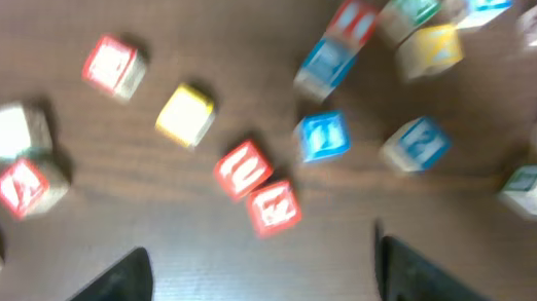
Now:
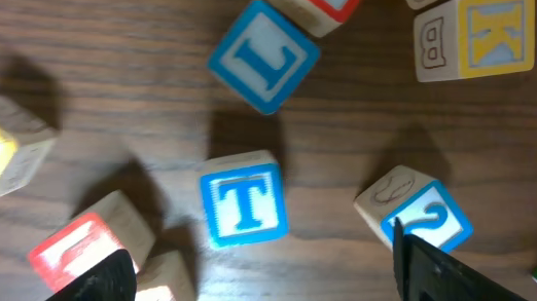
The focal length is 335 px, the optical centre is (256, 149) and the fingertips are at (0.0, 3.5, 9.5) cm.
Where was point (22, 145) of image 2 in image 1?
[212, 111]
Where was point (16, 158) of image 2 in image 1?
[207, 119]
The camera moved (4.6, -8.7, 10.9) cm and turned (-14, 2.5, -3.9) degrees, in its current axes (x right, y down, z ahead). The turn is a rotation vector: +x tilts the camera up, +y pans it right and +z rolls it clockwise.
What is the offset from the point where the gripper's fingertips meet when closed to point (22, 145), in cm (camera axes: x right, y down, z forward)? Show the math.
In image 1: (212, 111)
Lens distortion: small
Without the rotation = (212, 111) rotated by (14, -2.5, 3.9) degrees = (200, 20)
Parallax in x = 200 − 22 = 178 px
Pixels from centre = 200 − 256 = -56 px
Depth = (focal length × move right − pixels from centre × move ahead) ÷ parallax = (335 × 4.6 − (-56) × 10.9) ÷ 178 = (1541 − (-610.4)) ÷ 178 = 2151.4 ÷ 178 = 12.1 cm
Right of the camera ≈ -8.6 cm
Down from the camera ≈ -0.2 cm
From the fingertips = (right, down, depth) − fingertips = (-8.6, -0.2, 12.1) − (0.0, 3.5, 9.5) = (-8.6, -3.7, 2.6) cm
Is that point where the fingertips would close? no
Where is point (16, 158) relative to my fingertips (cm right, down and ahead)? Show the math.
In image 1: (207, 119)
Lens distortion: small
Without the rotation = (207, 119) rotated by (14, -2.5, 3.9) degrees = (194, 28)
Parallax in x = 194 − 16 = 178 px
Pixels from centre = 194 − 256 = -62 px
Depth = (focal length × move right − pixels from centre × move ahead) ÷ parallax = (335 × 4.6 − (-62) × 10.9) ÷ 178 = (1541 − (-675.8)) ÷ 178 = 2216.8 ÷ 178 = 12.5 cm
Right of the camera = (x − centre x) × depth ÷ focal length = (16 − 256) × 12.5 ÷ 335 = -9.0 cm
Down from the camera = (y − centre y) × depth ÷ focal length = (158 − 149) × 12.5 ÷ 335 = 0.3 cm
From the fingertips = (right, down, depth) − fingertips = (-9.0, 0.3, 12.5) − (0.0, 3.5, 9.5) = (-9.0, -3.2, 3.0) cm
Is that point where the fingertips would close? no
